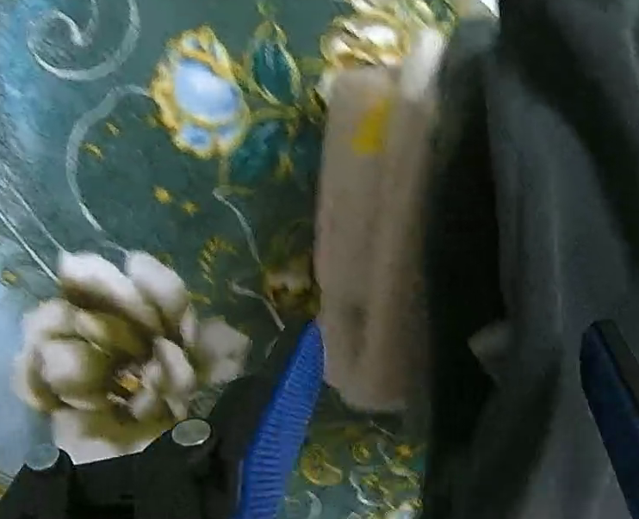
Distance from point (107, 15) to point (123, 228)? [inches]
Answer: 5.7 inches
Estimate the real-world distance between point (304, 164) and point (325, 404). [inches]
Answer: 7.2 inches
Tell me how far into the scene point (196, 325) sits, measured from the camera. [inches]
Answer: 14.3 inches
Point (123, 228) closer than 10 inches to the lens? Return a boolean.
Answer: false
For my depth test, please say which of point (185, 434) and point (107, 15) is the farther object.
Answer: point (107, 15)
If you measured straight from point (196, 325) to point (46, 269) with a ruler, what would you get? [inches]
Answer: 4.4 inches
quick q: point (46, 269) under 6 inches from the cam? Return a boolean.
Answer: false
